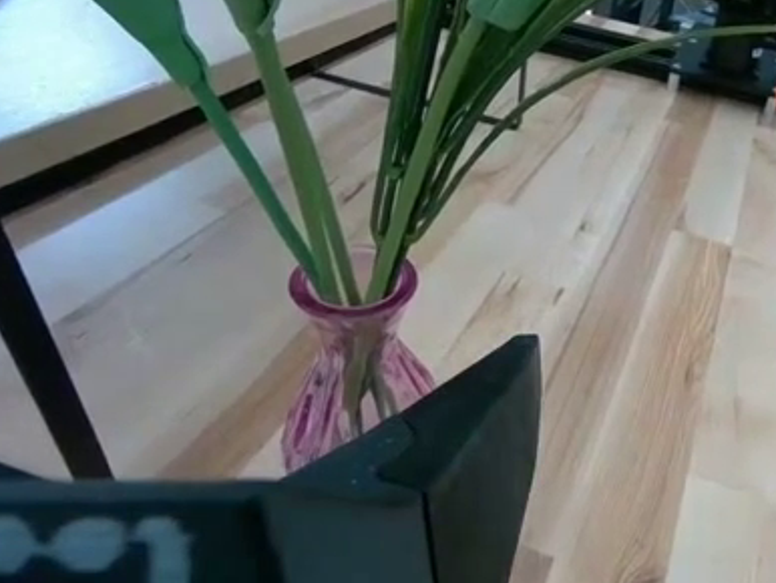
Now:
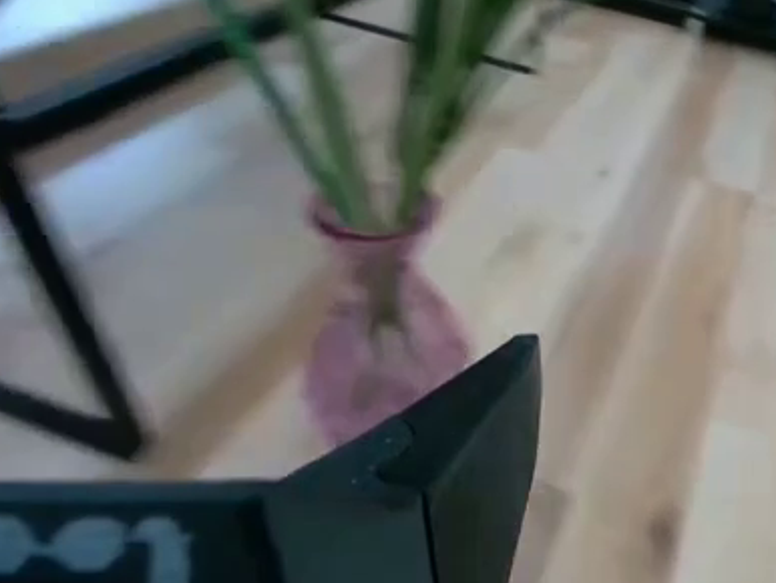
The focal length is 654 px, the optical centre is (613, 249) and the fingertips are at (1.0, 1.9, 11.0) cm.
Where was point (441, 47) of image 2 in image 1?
[420, 134]
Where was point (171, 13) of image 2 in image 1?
[159, 93]
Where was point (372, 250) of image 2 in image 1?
[354, 323]
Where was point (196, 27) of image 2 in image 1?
[183, 105]
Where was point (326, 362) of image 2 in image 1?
[304, 431]
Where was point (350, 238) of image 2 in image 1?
[331, 312]
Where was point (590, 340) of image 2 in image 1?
[569, 398]
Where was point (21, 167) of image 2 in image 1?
[5, 232]
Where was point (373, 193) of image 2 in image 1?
[354, 264]
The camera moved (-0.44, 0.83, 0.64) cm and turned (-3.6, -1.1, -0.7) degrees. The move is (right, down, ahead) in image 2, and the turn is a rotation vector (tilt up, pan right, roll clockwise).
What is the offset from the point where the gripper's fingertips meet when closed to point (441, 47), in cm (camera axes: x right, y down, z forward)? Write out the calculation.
Match in image 1: (420, 134)
Lens distortion: small
Without the rotation = (420, 134) rotated by (3.6, 1.1, 0.7) degrees = (433, 90)
Parallax in y = 90 - 47 = 43 px
Pixels from centre = 90 - 249 = -159 px
Depth = (focal length * move down - pixels from centre * move ahead) / parallax = (654 * 0.83 - (-159) * 0.64) / 43 = (542.82 - (-101.76)) / 43 = 644.58 / 43 = 15.0 cm
Right of the camera = (x - centre x) * depth / focal length = (441 - 613) * 15.0 / 654 = -3.9 cm
Down from the camera = (y - centre y) * depth / focal length = (47 - 249) * 15.0 / 654 = -4.6 cm
Offset = (right, down, depth) - fingertips = (-3.9, -4.6, 15.0) - (1.0, 1.9, 11.0) = (-4.9, -6.5, 4.0) cm
Would closing now pinch that exact spot? no
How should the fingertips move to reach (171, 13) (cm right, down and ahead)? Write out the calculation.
Match in image 1: (159, 93)
Lens distortion: small
Without the rotation = (159, 93) rotated by (3.6, 1.1, 0.7) degrees = (172, 46)
Parallax in y = 46 - 13 = 33 px
Pixels from centre = 46 - 249 = -203 px
Depth = (focal length * move down - pixels from centre * move ahead) / parallax = (654 * 0.83 - (-203) * 0.64) / 33 = (542.82 - (-129.92)) / 33 = 672.74 / 33 = 20.4 cm
Right of the camera ≈ -14.0 cm
Down from the camera ≈ -7.5 cm
Offset = (right, down, depth) - fingertips = (-14.0, -7.5, 20.4) - (1.0, 1.9, 11.0) = (-15.0, -9.4, 9.4) cm
Would closing now pinch that exact spot? no
